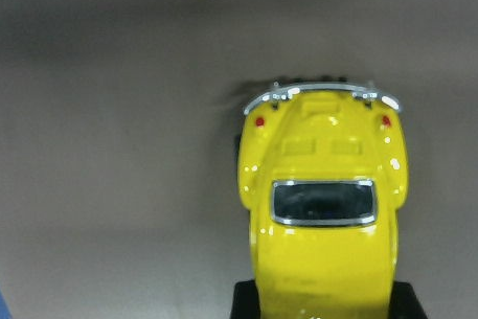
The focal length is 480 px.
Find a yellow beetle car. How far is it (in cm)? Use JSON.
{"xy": [321, 162], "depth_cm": 12.1}
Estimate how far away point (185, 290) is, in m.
0.176
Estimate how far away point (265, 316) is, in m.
0.130
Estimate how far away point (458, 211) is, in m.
0.155
